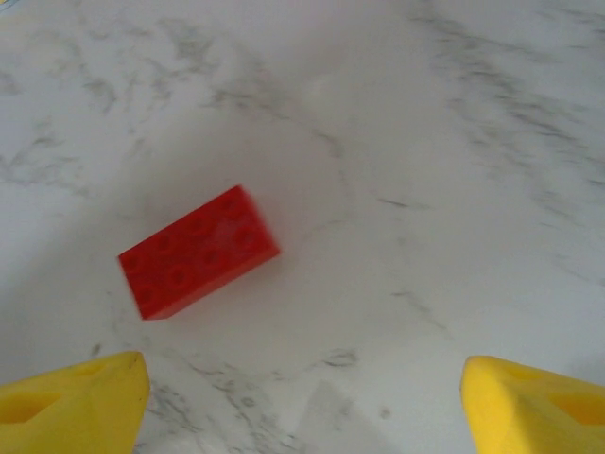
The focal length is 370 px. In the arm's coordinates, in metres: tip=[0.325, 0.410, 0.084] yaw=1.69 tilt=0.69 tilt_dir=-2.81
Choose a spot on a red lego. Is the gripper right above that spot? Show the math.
Red lego: at (221, 240)
Spot straight below the gripper: (332, 353)
Offset right in the picture ≈ -0.043 m
Offset up in the picture ≈ 0.045 m
Picture right, in the arm's axes = (cos(yaw), sin(yaw)) = (cos(1.69), sin(1.69)) = (-0.119, 0.993)
Picture up, in the arm's axes = (-sin(yaw), cos(yaw)) = (-0.993, -0.119)
Move = offset right · picture right + offset up · picture up = -0.043 · (-0.119, 0.993) + 0.045 · (-0.993, -0.119) = (-0.040, -0.048) m
New position = tip + move = (0.325, 0.410) + (-0.040, -0.048) = (0.285, 0.362) m
Length of the move = √((-0.040)² + (-0.048)²) = 0.062 m
Lined up (within 0.02 m)? 0.062 ≥ 0.02, so no
